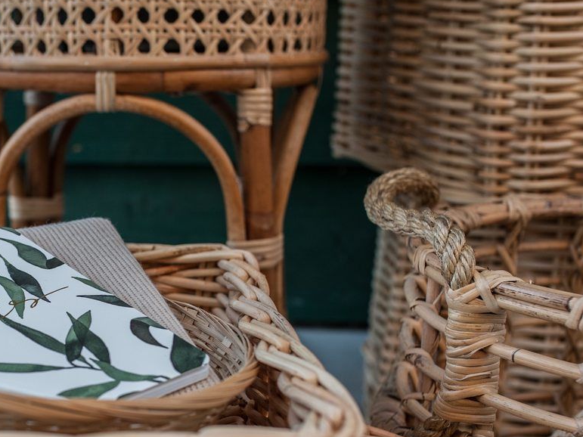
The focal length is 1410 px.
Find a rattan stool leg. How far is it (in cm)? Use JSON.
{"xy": [258, 172], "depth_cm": 112.8}
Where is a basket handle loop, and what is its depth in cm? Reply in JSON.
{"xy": [420, 219], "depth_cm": 89.9}
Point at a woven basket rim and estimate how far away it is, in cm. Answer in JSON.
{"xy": [137, 62], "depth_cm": 103.2}
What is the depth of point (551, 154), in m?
1.095
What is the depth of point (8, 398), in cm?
71.0
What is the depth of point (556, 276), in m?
1.134
